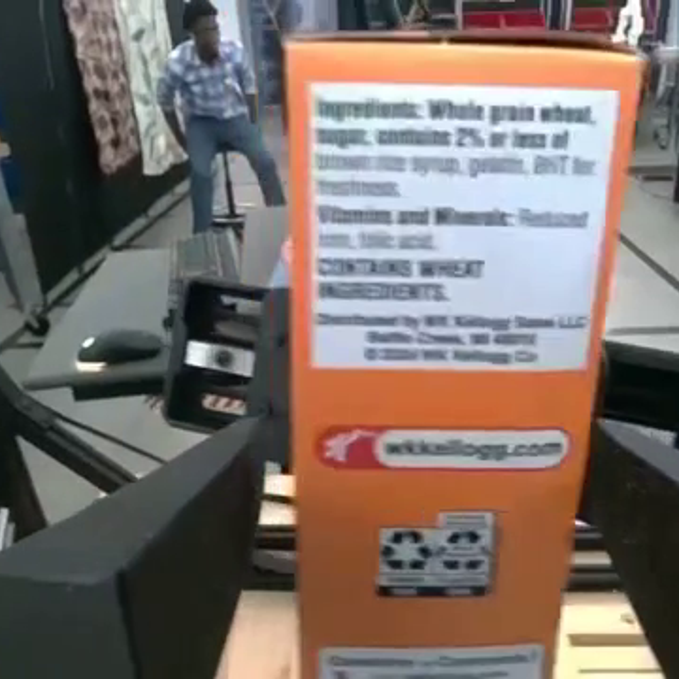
Question: Which way and how far, horizontally and vertically, to line the fingers up with the orange box at column 463, row 131?
Answer: right 0.0 cm; up 5.4 cm

